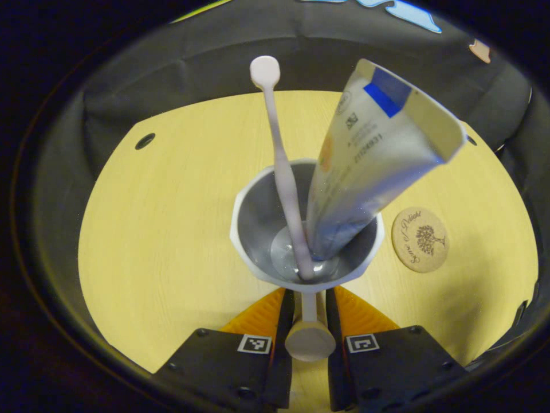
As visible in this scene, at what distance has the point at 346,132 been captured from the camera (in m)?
0.05

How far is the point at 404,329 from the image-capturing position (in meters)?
0.05

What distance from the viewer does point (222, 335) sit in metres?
0.07

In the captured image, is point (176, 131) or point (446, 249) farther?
point (176, 131)

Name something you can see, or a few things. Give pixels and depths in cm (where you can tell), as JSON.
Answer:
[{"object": "round coaster", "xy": [420, 239], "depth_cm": 16.9}, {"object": "desktop", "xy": [167, 217], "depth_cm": 22.2}, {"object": "white cup", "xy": [246, 229]}]

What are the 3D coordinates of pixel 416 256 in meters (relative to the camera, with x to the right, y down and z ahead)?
(0.164, 0.067, 0.160)

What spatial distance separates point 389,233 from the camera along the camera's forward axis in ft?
0.60

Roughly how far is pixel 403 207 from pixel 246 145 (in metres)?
0.25

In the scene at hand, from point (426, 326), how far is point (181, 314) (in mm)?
297

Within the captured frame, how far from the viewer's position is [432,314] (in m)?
0.12

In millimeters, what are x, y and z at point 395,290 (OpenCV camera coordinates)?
(128, 106, 150)

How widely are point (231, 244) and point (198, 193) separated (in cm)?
9.5

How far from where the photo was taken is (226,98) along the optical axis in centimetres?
38.2

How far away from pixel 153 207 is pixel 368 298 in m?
0.31

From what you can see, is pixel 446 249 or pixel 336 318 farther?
pixel 446 249

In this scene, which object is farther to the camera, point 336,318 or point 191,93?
point 191,93

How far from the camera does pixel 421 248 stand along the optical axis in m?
0.16

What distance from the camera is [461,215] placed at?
0.580 ft
